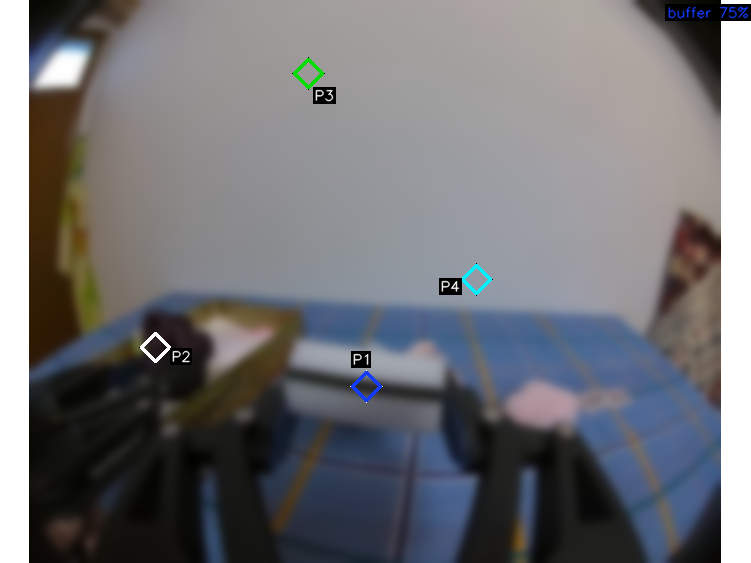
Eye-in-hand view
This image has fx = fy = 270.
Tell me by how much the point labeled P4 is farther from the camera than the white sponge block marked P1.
Around 38.3cm.
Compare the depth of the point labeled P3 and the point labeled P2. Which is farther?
The point labeled P3.
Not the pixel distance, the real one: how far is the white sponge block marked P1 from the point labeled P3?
Around 55.3cm.
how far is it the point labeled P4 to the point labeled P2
Around 48.1cm.
